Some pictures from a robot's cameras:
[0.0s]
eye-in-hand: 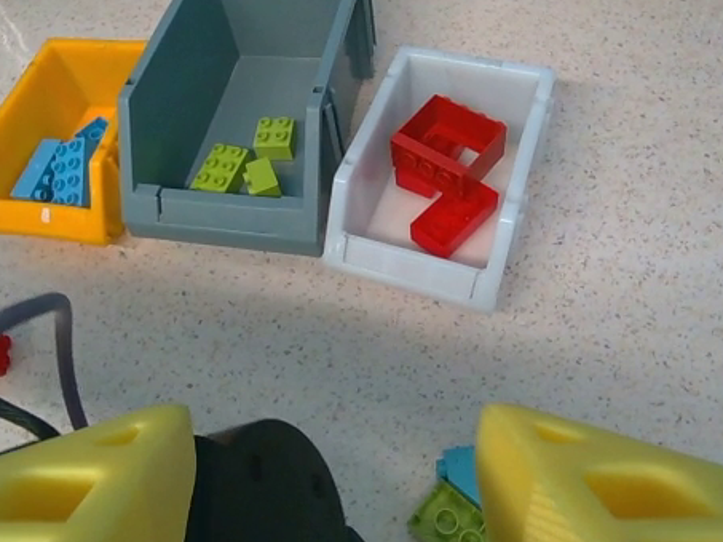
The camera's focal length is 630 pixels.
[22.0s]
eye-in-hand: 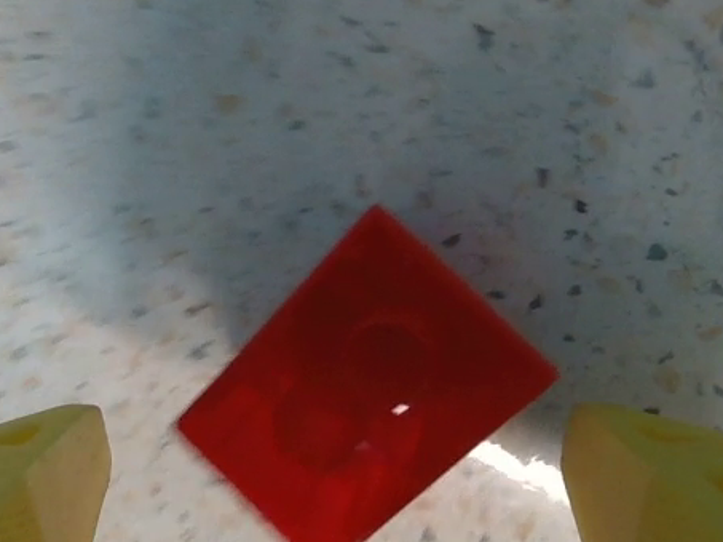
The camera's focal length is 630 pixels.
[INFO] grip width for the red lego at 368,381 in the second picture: 3.1 cm
